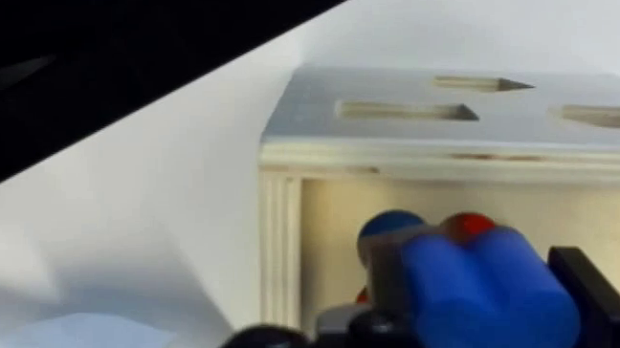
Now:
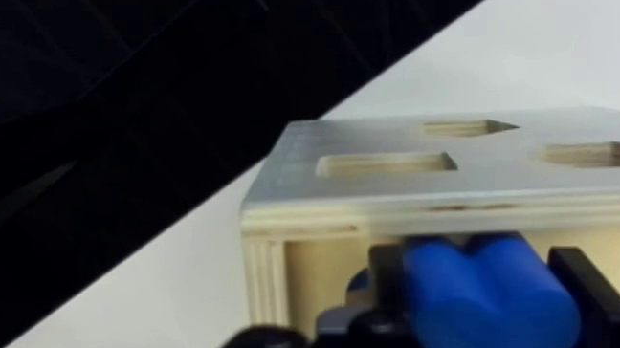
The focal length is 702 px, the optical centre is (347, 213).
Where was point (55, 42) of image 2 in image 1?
out of view
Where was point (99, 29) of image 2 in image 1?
out of view
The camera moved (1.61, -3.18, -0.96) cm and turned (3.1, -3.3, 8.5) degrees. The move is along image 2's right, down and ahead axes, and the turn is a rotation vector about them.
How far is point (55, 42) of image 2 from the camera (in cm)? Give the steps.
In image 1: out of view, so can't triangulate
Depth by eye ≈ 107.1 cm
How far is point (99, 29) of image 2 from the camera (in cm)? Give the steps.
In image 1: out of view, so can't triangulate
Depth by eye ≈ 106.3 cm
